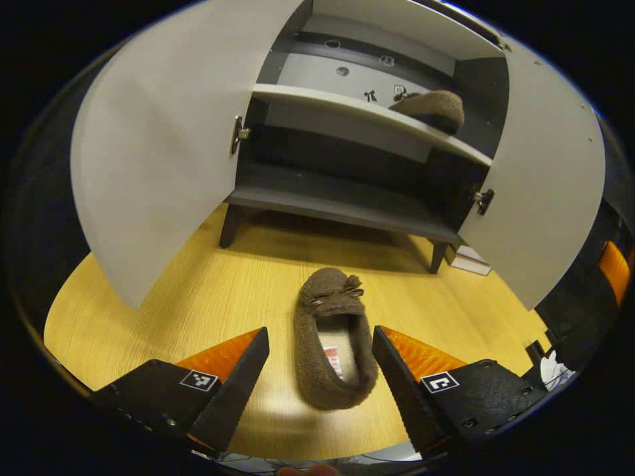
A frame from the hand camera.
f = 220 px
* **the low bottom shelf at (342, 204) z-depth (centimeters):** 38.3
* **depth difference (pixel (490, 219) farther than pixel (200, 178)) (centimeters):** 10.0
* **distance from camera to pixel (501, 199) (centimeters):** 26.8
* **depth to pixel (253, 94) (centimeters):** 23.9
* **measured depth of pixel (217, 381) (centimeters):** 6.6
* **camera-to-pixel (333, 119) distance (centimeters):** 47.3
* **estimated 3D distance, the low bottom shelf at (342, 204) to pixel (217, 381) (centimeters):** 36.0
